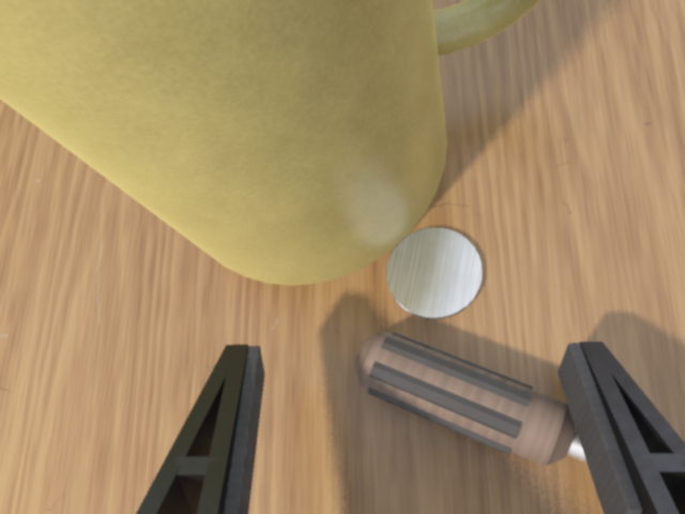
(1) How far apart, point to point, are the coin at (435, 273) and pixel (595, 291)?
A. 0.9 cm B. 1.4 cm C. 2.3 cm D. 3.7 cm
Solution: D
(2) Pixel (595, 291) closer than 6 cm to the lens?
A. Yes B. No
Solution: B
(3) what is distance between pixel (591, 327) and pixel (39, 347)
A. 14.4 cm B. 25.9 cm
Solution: A
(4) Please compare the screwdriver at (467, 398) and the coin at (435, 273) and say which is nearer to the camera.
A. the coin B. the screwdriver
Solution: B
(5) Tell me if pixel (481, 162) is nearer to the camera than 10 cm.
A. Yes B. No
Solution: B
